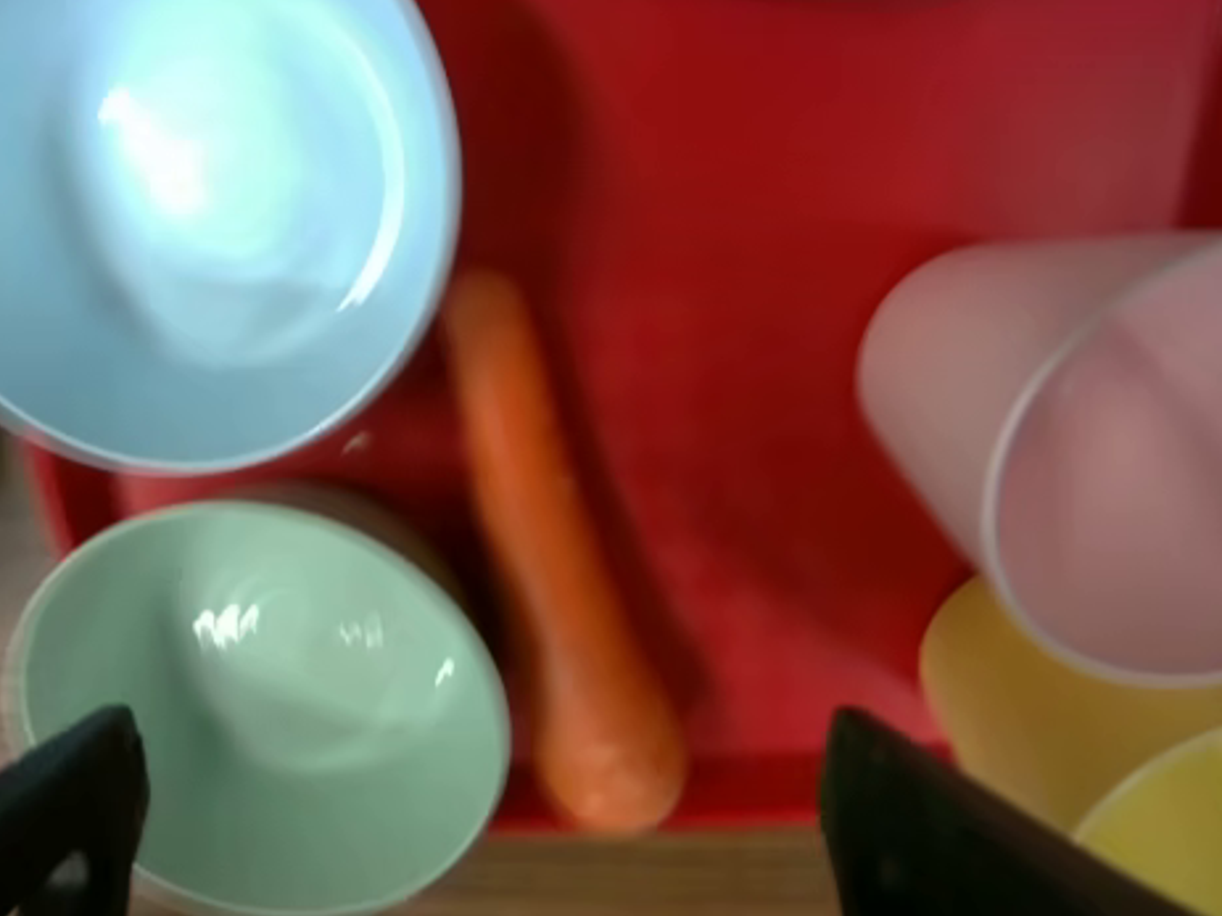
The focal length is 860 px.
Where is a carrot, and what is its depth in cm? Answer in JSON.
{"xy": [608, 732], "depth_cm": 21.5}
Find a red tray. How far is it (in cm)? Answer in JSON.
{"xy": [748, 138], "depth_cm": 19.9}
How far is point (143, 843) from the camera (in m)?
0.23
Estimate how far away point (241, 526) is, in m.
0.23
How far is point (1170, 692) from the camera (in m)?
0.16
